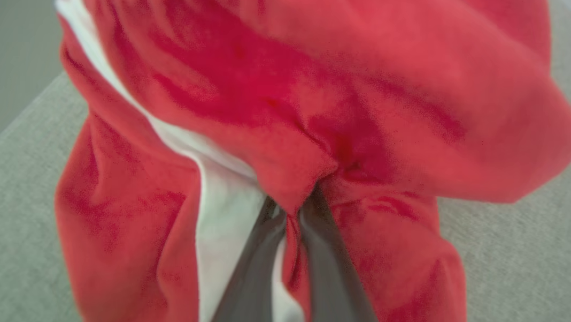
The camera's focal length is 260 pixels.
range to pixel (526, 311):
0.103 m
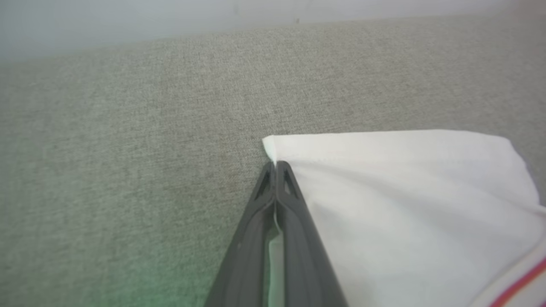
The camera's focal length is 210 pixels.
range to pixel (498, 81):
0.122 m
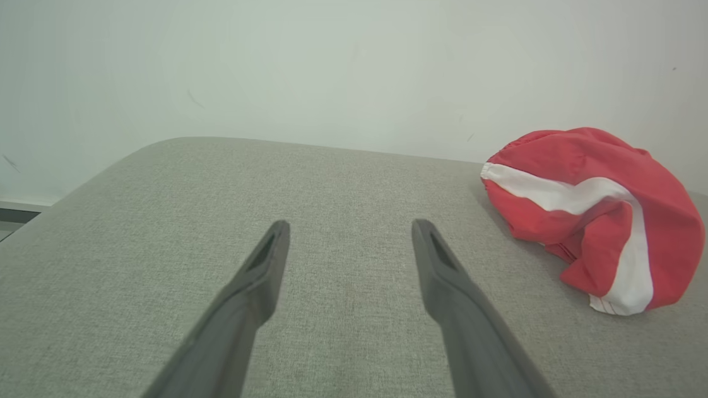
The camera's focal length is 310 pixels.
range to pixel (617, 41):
0.589 m
